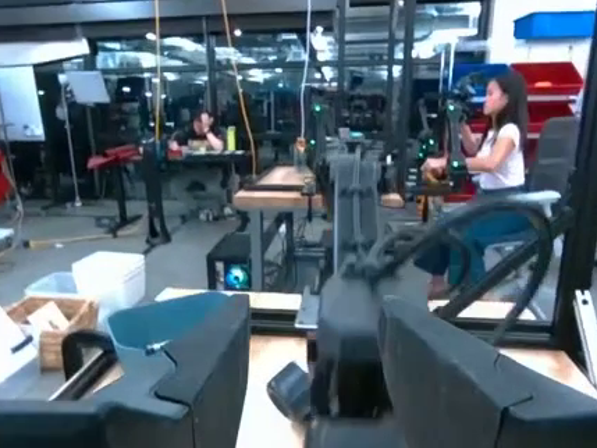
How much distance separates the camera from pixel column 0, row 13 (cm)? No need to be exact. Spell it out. Four hundred sixty-three centimetres
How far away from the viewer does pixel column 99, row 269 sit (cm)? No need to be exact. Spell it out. Two hundred seventy-seven centimetres
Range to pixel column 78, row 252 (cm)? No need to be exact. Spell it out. Three hundred seventy-four centimetres
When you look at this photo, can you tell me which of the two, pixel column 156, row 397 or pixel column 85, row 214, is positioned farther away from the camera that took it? Pixel column 85, row 214
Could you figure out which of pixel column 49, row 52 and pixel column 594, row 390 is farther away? Pixel column 49, row 52
